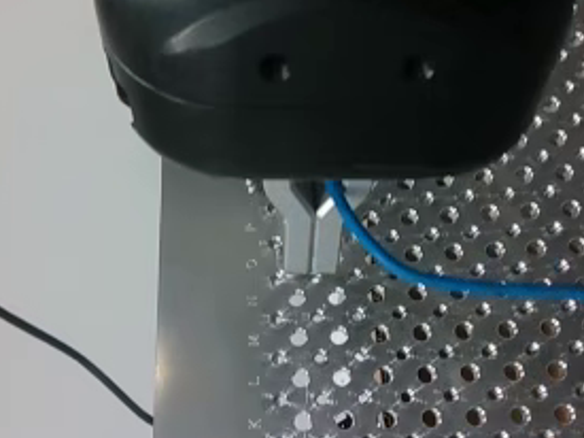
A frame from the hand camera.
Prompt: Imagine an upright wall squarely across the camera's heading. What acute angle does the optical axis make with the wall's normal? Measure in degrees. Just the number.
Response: 68

